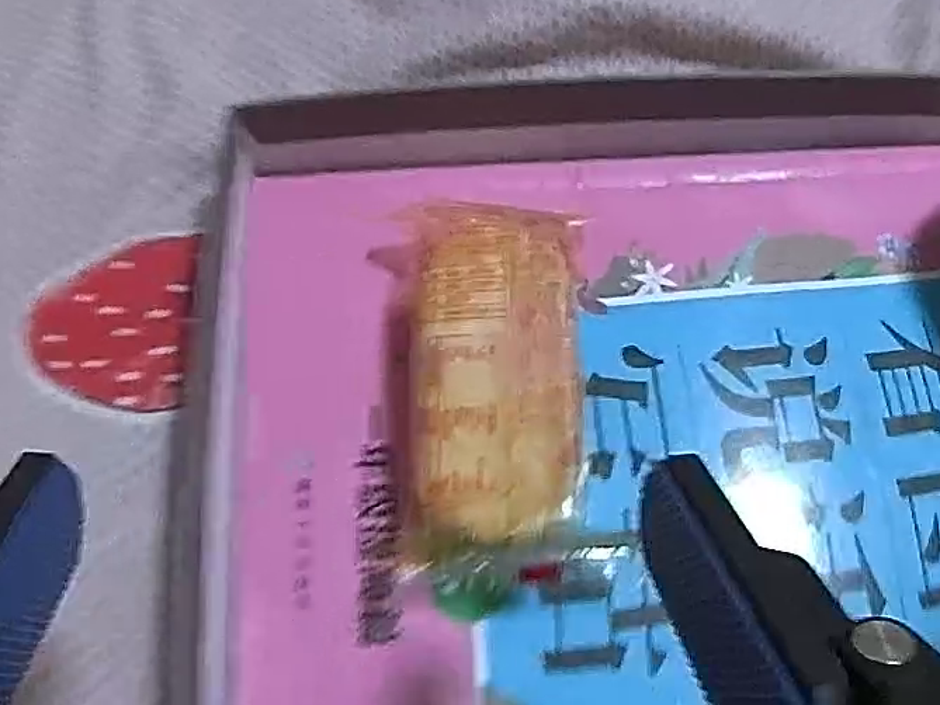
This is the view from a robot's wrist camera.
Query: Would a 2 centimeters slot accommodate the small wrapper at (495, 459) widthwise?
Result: No.
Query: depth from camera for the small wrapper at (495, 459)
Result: 18.5 centimeters.
